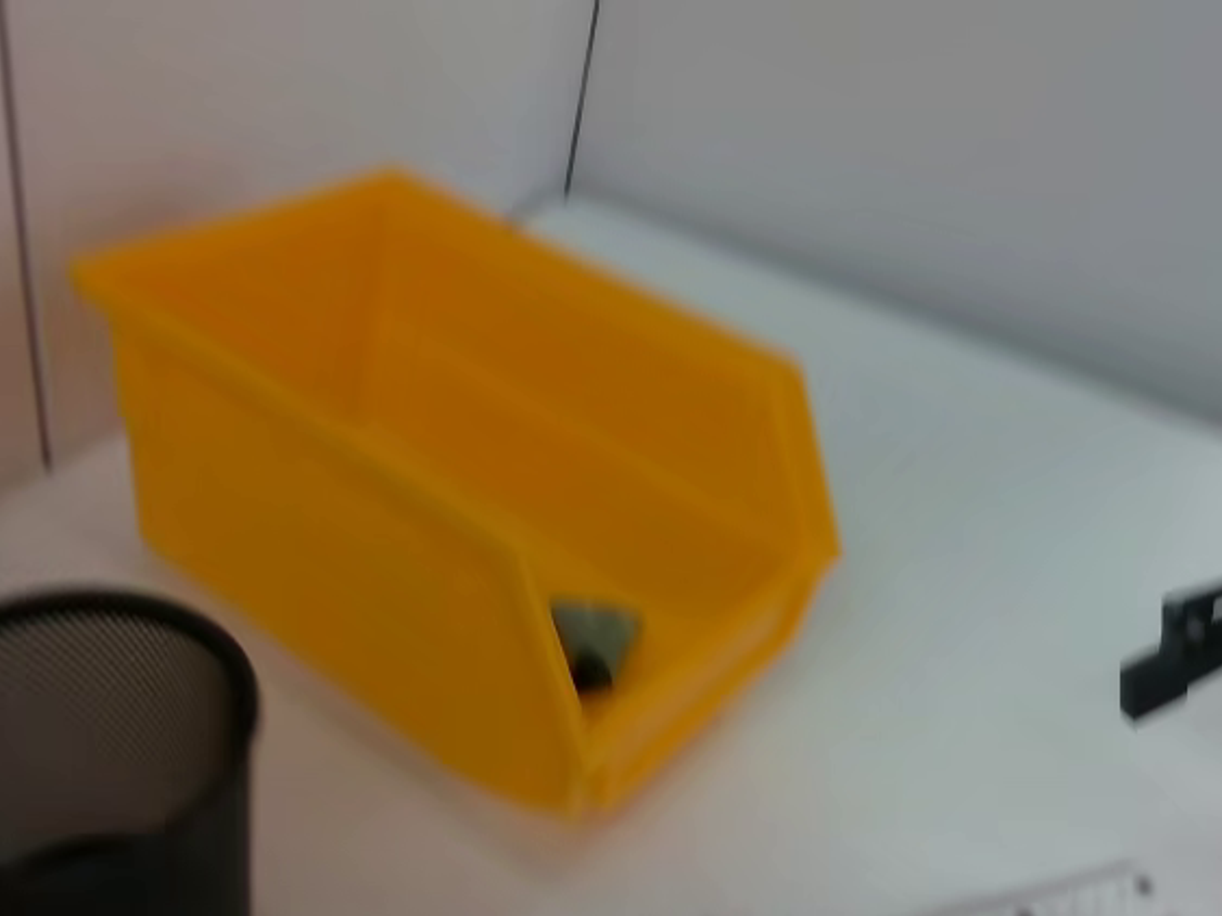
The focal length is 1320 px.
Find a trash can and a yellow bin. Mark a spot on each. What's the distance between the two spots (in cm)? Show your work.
Trash can: pixel (72, 728), depth: about 34.1 cm
Yellow bin: pixel (415, 428), depth: about 53.9 cm
Offset across the image: about 11.2 cm
Depth offset = 53.9 - 34.1 = 19.8 cm
Distance = sqrt(offset across the image^2 + depth offset^2) = sqrt(11.2^2 + 19.8^2) = 22.7 cm
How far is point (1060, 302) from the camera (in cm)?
71.8
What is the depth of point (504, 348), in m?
0.490
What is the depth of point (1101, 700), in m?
0.499
